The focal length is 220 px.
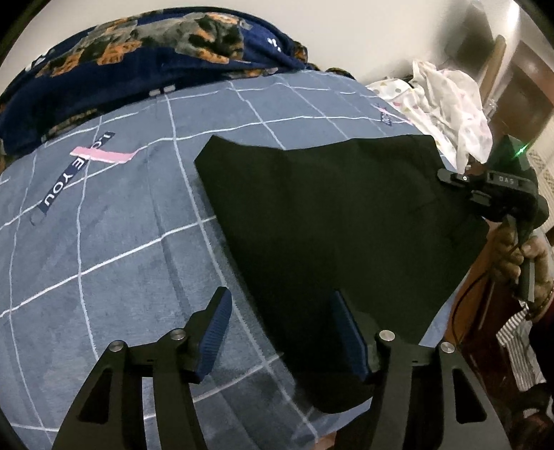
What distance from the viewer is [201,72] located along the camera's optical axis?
1.003 feet

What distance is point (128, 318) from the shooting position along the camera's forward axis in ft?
0.408

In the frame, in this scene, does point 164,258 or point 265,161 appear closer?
point 164,258

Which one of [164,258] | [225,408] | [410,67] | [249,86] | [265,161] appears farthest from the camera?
[410,67]

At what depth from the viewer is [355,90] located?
496 millimetres

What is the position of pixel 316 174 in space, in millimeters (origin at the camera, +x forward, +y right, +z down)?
(191, 35, -45)

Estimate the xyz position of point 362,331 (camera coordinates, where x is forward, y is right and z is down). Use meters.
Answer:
(0.076, 0.035, 0.043)

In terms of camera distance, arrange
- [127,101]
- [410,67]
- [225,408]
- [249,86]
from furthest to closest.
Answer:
[410,67]
[249,86]
[127,101]
[225,408]

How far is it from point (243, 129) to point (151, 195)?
0.487 feet

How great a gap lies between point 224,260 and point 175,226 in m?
0.053

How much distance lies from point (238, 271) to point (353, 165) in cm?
15.3

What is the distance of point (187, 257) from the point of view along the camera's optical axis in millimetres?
162

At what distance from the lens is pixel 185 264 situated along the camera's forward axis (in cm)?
15.9

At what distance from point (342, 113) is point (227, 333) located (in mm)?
405

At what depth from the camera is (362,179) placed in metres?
0.205

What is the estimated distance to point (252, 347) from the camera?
13.6 cm

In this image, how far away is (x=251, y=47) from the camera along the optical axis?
1.086 feet

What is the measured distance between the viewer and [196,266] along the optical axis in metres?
0.160

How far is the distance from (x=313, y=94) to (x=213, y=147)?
12.13 inches

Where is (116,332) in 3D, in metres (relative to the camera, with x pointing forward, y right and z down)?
(0.115, -0.120, 0.078)

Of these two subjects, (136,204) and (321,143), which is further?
(321,143)

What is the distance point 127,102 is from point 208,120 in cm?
17.0
